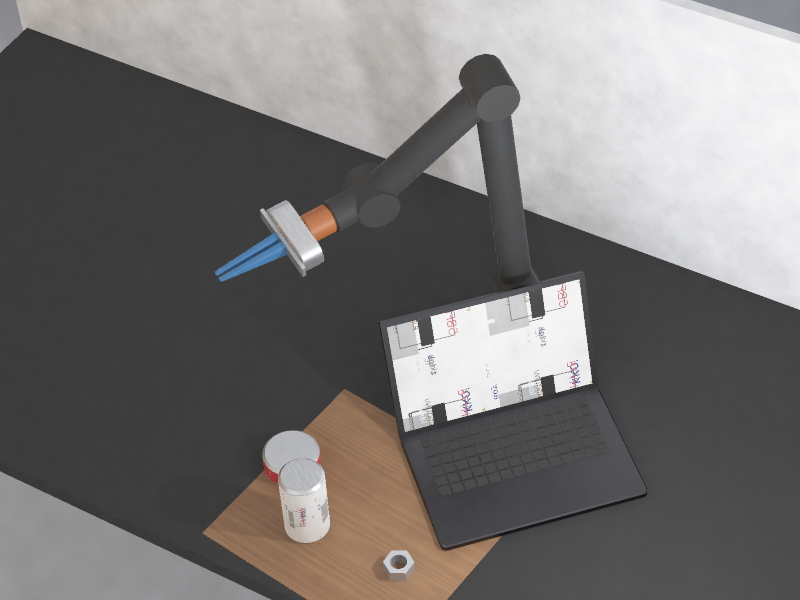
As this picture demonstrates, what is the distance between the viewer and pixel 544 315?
2.860 metres

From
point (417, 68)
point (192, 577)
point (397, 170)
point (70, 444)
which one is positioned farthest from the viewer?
point (192, 577)

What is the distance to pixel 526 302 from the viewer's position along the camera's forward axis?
2.845m

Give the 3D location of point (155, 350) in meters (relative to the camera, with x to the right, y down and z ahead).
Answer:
(-0.386, 0.080, 3.033)

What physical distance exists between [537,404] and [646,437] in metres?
0.171

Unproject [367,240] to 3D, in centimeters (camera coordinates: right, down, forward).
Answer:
(-5.4, -9.8, 317.9)

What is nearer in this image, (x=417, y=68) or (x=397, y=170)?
(x=397, y=170)

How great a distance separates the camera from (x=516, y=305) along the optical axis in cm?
284.2

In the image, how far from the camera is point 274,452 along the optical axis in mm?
2840

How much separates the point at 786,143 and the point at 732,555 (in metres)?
0.606

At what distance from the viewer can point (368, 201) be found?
8.975 ft

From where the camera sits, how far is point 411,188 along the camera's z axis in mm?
3258

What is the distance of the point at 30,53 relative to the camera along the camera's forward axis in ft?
11.612

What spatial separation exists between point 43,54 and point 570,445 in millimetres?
1319

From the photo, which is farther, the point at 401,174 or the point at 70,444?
the point at 70,444

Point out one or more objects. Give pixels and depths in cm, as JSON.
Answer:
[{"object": "can", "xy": [288, 451], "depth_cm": 284.0}]

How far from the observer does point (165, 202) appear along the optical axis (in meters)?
3.259

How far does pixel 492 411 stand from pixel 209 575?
43.23 inches
